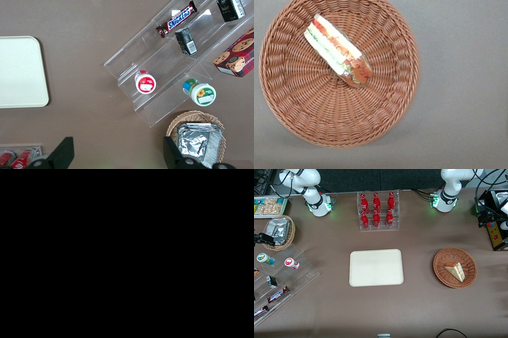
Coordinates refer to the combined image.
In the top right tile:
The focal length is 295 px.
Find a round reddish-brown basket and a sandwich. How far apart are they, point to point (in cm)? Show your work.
Round reddish-brown basket: pixel (291, 104), depth ≈ 59.1 cm
Sandwich: pixel (338, 51), depth ≈ 47.3 cm
Difference in the image plane ≈ 12.3 cm
Depth difference = 59.1 - 47.3 = 11.8 cm
Straight-line distance = √(difference in the image plane² + depth difference²) = √(12.3² + 11.8²) = 17.0 cm
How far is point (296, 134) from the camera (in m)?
0.56
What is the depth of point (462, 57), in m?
0.58
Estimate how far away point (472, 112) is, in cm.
59.9
